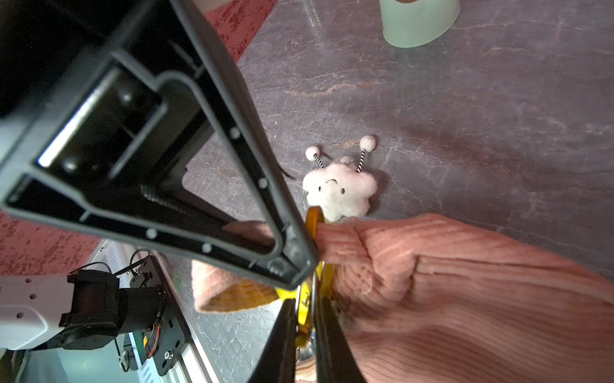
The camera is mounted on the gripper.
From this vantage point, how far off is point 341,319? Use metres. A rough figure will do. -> 0.09 metres
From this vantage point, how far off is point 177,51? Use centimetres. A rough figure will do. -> 5 centimetres
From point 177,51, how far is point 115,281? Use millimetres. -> 412 millimetres
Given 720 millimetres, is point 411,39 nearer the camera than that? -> yes
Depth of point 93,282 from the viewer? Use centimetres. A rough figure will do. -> 30 centimetres
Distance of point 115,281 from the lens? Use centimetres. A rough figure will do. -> 33 centimetres
